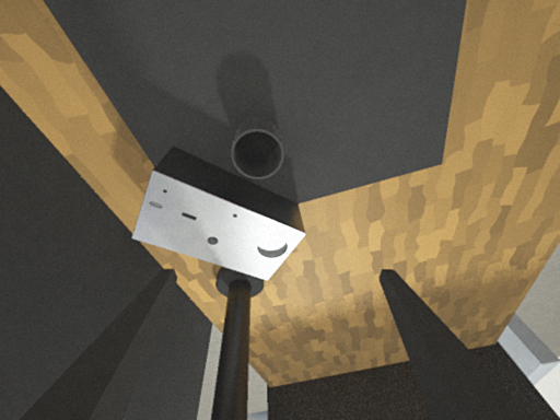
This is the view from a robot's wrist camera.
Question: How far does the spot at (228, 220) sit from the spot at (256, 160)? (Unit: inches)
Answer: 3 in

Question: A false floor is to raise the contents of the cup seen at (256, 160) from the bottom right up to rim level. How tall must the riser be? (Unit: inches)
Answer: 2 in

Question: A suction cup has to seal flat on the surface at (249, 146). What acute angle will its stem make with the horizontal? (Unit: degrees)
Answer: 90°

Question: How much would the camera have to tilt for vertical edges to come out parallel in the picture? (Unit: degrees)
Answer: 54°

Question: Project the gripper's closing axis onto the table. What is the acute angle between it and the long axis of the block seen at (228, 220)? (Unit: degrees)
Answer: 30°

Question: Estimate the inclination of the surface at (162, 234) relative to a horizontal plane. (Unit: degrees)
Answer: 0°

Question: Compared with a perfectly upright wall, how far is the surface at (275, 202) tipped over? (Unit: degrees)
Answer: 0°

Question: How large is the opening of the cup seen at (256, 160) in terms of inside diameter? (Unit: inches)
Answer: 2 in

